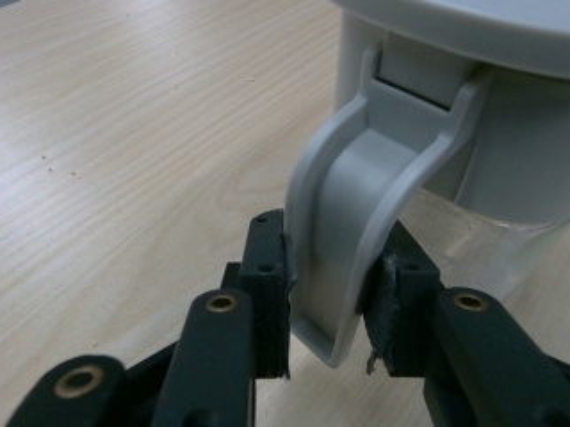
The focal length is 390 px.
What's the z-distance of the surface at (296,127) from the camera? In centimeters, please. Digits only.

22.2

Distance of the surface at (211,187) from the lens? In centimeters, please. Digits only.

19.4

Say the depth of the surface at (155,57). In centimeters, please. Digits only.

28.1

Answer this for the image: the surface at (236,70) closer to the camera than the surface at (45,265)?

No

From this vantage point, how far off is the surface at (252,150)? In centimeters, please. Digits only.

21.1

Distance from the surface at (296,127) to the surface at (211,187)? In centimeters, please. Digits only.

6.4

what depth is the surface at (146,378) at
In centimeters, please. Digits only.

6.5

